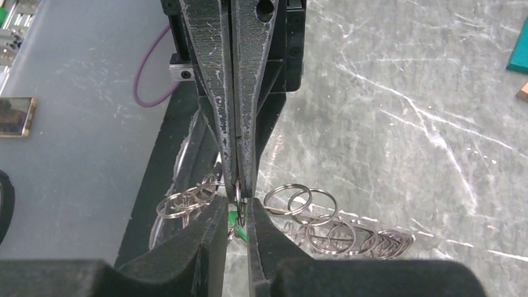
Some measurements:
Question: How far must the end effector move forward until its tips are level with the teal block? In inches, please. Leave out the unit.
Answer: 10.5

Question: My fingers vs the teal block: how far apart, left to right? In inches, please. Leave out the unit. Use signs: + is left.
Answer: -13.0

